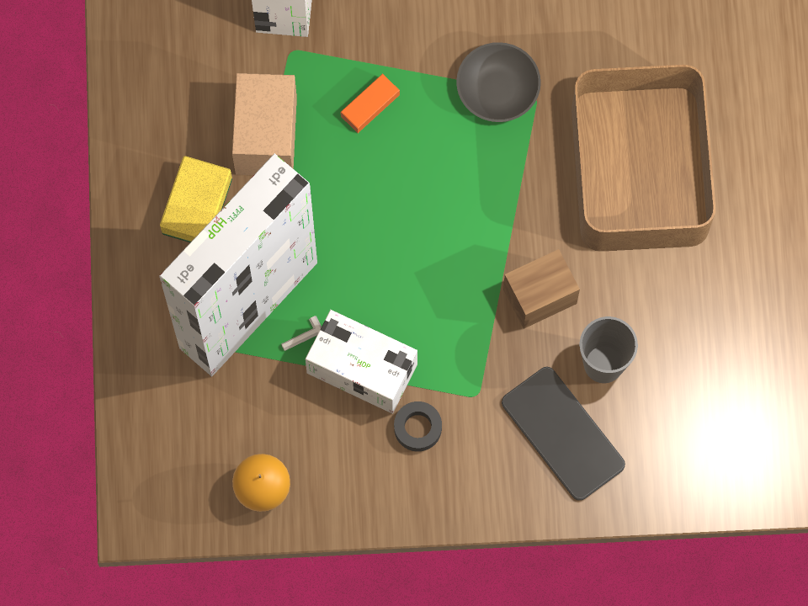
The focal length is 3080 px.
I'd like the distance from the camera to the hex key near [304, 335].
(A) 3.66 meters
(B) 0.97 meters
(C) 1.89 meters
(D) 7.08 meters
(A)
I'd like the distance from the camera to the box near [241, 265].
(A) 2.27 meters
(B) 3.39 meters
(B)
I'd like the distance from the camera to the block near [369, 103].
(A) 1.38 meters
(B) 3.72 meters
(C) 2.27 meters
(D) 0.84 meters
(B)
